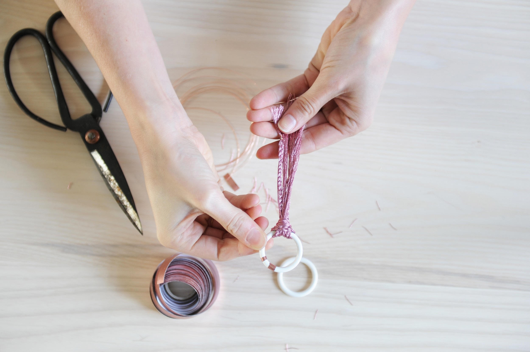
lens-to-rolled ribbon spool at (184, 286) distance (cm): 35.3
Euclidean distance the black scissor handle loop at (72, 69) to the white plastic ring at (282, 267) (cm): 23.8
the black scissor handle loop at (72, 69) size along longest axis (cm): 9.4
